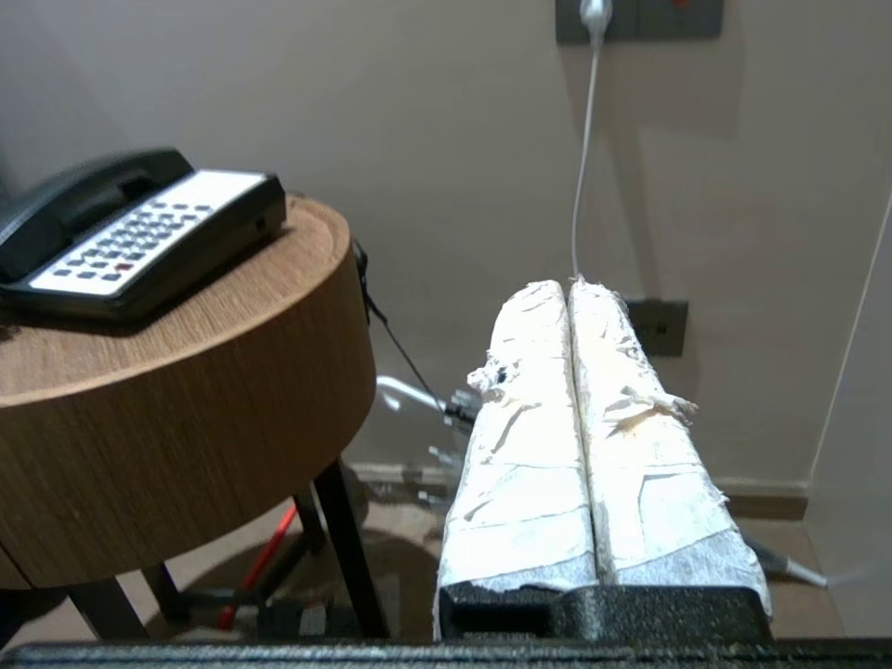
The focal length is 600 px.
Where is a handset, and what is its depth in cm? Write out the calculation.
Location: (42, 224)
Edge pixels: (57, 174), (90, 227)
Size in the image = √((90 − 57)² + (227 − 174)²) = 62 px
Actual size ≈ 4.6 cm
Depth = focal length × actual size / size in the image = 600 × 4.6 / 62 = 44.5 cm
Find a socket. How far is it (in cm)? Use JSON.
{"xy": [657, 317], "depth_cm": 80.8}
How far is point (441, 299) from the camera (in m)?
0.830
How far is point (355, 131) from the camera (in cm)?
71.4
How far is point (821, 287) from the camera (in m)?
0.769
